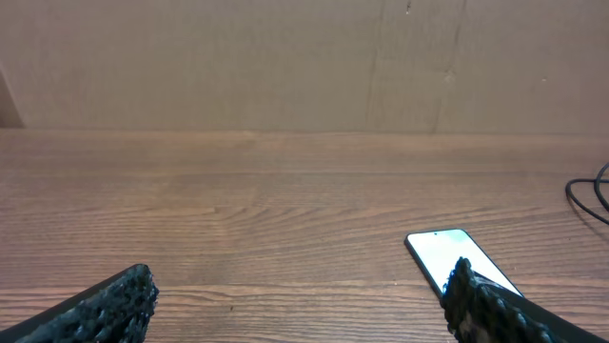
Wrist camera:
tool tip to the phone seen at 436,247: 0.288 m
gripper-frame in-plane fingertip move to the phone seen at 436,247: 0.145 m to the right, 0.151 m down
